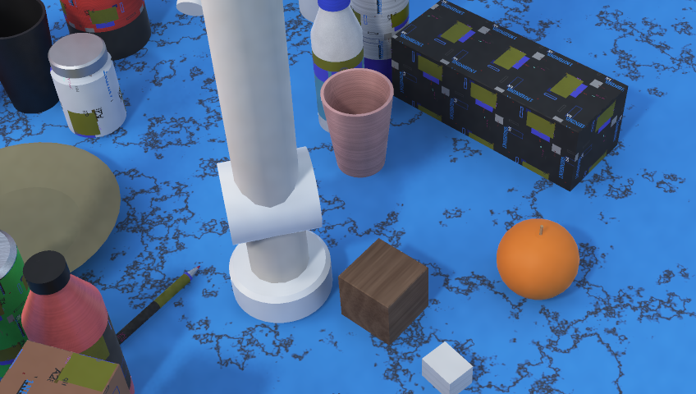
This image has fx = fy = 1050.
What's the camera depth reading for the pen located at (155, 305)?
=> Close to 90.8 centimeters.
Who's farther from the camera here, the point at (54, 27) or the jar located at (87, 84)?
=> The point at (54, 27) is more distant.
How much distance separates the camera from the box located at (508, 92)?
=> I'd estimate 97.0 centimeters.
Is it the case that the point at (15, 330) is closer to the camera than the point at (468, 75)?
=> yes
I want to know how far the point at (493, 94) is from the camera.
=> Looks like 97.9 centimeters.
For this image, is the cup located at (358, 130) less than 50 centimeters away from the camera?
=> no
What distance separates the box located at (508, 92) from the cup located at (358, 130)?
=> They're about 14.4 centimeters apart.
